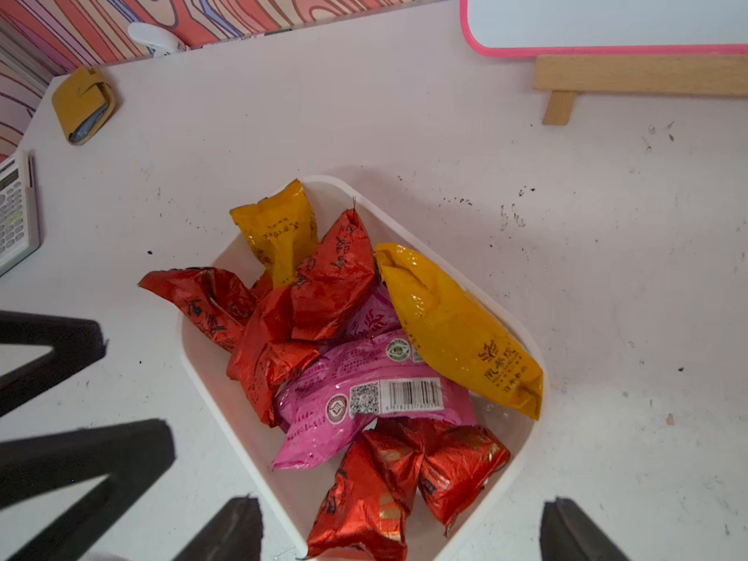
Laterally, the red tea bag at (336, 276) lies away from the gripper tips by 5cm left.
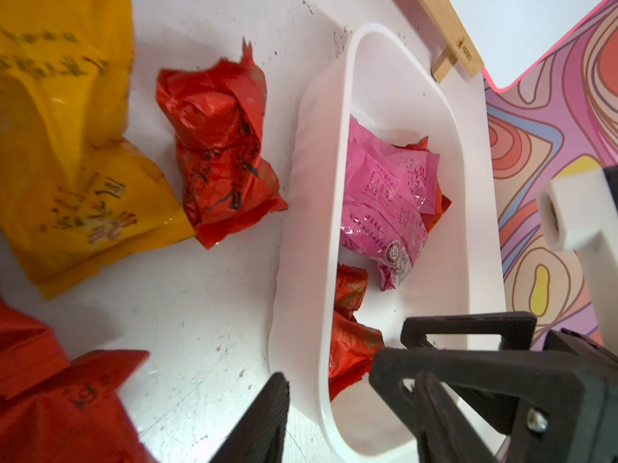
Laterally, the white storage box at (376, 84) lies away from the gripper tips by 2cm right.
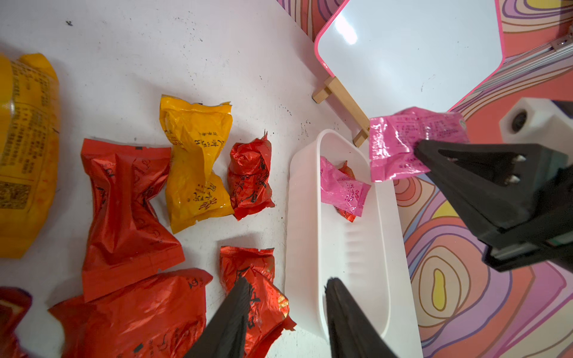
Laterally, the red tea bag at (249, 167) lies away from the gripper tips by 4cm left.
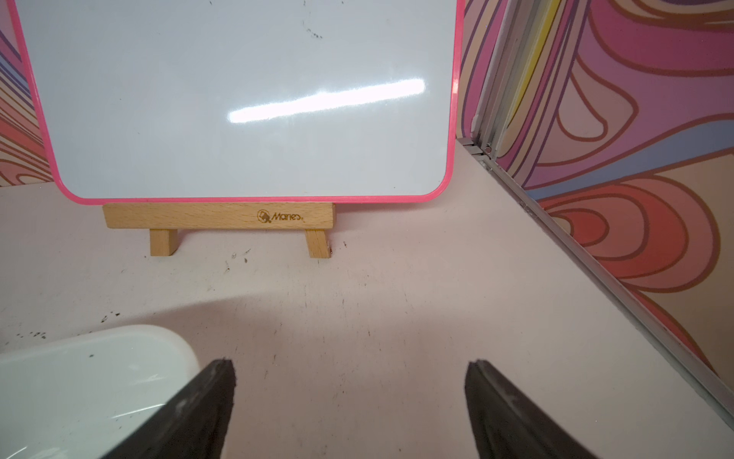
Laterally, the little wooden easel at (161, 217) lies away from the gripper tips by 16cm left.
